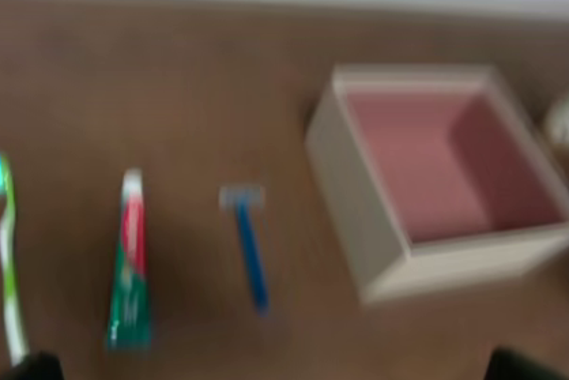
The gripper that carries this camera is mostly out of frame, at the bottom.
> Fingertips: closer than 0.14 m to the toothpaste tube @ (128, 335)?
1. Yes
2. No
2. No
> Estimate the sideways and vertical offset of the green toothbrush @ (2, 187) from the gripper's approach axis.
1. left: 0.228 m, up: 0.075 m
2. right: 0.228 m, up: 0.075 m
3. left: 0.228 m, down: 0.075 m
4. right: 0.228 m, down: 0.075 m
3. left: 0.228 m, down: 0.075 m
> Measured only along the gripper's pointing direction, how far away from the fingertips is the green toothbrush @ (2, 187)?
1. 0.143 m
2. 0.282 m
2. 0.282 m
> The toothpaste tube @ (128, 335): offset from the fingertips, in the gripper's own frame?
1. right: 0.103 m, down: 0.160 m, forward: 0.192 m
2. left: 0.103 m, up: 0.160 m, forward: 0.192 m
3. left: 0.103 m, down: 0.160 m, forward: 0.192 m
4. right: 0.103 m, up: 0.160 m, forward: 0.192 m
3. left: 0.103 m, down: 0.160 m, forward: 0.192 m
